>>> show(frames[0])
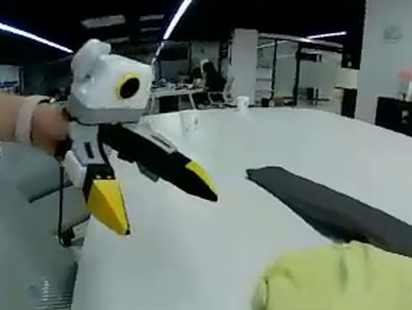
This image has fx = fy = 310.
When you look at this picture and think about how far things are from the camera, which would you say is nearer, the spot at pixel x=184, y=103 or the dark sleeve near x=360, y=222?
dark sleeve near x=360, y=222
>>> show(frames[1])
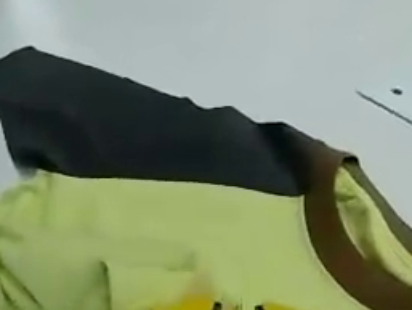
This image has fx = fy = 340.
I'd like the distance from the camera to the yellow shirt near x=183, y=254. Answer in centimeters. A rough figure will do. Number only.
17
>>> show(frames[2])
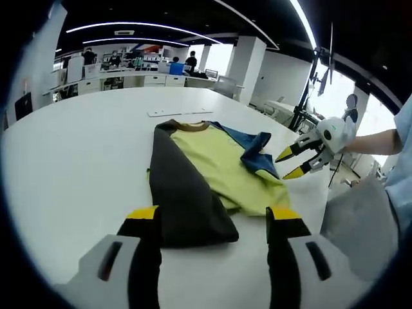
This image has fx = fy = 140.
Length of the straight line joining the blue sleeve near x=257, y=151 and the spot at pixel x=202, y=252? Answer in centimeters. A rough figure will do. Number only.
27
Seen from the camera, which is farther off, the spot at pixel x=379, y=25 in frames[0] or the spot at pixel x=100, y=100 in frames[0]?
spot at pixel x=379, y=25 in frames[0]
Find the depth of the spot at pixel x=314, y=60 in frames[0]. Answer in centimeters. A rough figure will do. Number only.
616
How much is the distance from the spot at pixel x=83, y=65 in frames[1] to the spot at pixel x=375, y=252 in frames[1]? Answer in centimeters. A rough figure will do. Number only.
34
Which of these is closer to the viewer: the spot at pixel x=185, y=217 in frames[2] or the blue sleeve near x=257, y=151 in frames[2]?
spot at pixel x=185, y=217 in frames[2]
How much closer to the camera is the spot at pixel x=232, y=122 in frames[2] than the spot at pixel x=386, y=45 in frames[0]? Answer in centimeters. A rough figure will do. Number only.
205
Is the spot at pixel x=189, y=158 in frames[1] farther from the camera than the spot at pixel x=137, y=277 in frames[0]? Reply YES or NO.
NO
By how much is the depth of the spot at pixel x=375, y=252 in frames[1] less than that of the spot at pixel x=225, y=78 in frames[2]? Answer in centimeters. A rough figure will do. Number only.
266
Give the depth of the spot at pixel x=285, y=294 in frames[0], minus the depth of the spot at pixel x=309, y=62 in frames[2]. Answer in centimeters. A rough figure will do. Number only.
-278
